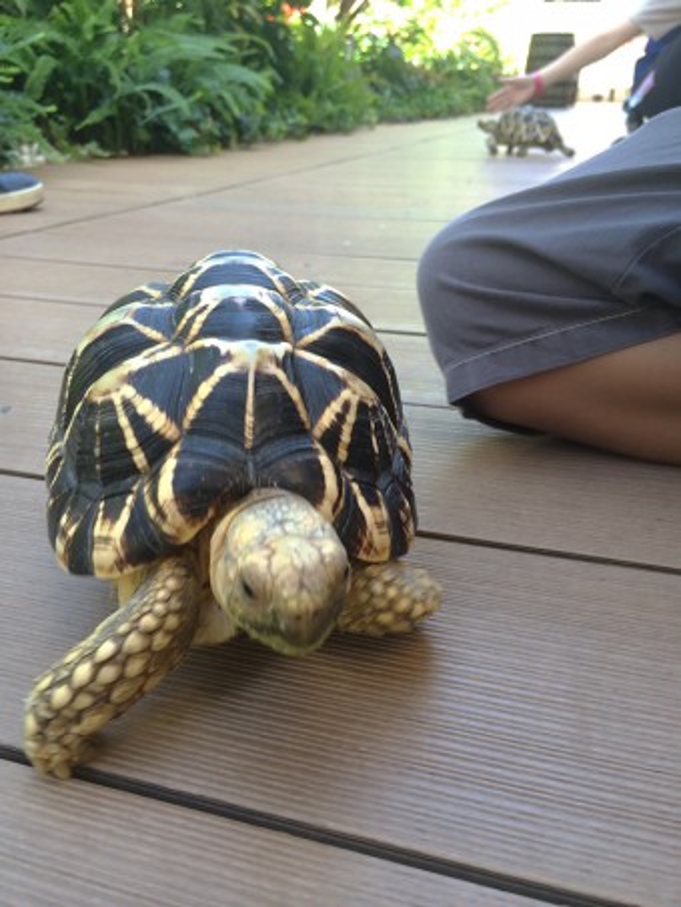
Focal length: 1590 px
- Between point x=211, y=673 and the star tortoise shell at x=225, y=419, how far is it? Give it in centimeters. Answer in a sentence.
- The estimated distance from point x=211, y=673 to the star tortoise shell at x=225, y=419 is 11.7 centimeters.
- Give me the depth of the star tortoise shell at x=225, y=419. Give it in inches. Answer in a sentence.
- The star tortoise shell at x=225, y=419 lies at roughly 27.6 inches from the camera.
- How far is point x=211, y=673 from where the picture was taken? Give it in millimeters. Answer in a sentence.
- The distance between the lens and point x=211, y=673 is 722 millimeters.
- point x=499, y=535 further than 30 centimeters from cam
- Yes
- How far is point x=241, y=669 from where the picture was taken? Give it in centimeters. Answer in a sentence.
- The range from the camera to point x=241, y=669 is 72.4 centimeters.
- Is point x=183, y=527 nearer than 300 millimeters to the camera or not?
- No
